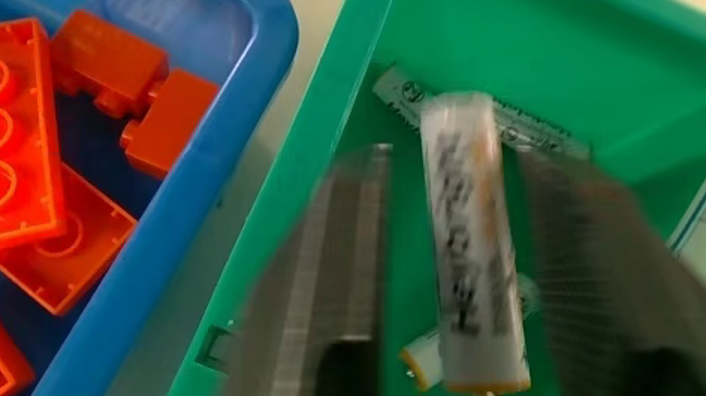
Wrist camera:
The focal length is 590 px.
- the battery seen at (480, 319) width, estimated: 13 mm
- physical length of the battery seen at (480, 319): 55 mm
